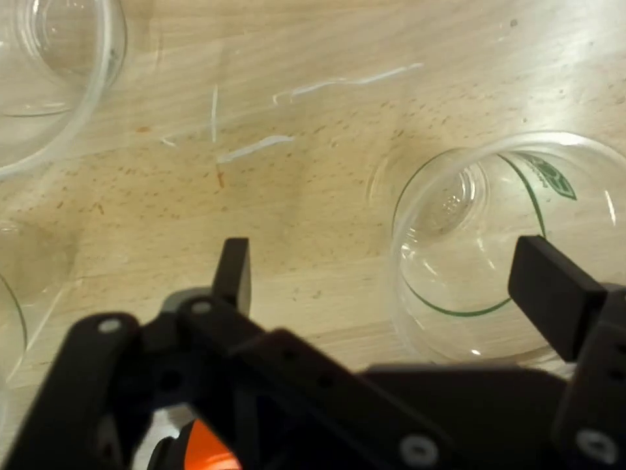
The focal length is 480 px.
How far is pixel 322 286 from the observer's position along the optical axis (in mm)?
277

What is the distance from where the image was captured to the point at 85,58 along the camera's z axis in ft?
0.785

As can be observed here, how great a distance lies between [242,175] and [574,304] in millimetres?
178

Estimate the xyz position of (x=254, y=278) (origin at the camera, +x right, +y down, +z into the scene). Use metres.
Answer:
(-0.034, 0.025, 0.276)

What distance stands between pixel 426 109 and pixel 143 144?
0.150 metres

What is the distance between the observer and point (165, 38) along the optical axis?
0.240 m

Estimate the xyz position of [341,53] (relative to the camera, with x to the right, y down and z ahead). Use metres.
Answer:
(0.014, -0.092, 0.244)

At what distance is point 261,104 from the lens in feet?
0.821

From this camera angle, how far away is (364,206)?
0.873 ft

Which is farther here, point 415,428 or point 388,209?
point 388,209

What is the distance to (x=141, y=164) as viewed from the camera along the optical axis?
255 mm

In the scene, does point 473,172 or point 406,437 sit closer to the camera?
point 406,437

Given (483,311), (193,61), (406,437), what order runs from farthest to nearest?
(483,311) > (193,61) > (406,437)

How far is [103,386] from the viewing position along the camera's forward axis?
0.086m

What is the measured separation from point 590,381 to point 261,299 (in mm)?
213

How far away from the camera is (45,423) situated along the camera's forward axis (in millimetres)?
77

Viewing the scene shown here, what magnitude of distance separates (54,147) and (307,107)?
135 millimetres

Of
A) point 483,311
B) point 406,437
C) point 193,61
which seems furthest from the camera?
point 483,311

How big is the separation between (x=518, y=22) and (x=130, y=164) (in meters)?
0.212

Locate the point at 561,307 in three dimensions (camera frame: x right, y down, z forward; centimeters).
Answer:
(6.8, 2.0, 13.3)

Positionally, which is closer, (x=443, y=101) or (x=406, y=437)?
(x=406, y=437)

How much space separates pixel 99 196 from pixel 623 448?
0.836 ft

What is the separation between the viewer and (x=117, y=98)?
24.5 cm
